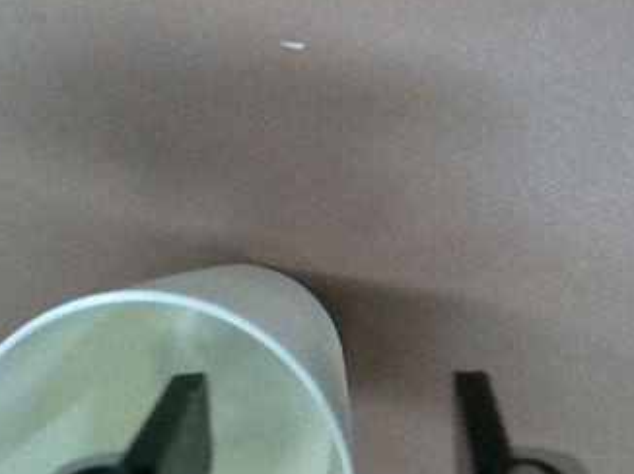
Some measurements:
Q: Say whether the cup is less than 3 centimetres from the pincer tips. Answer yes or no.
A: No
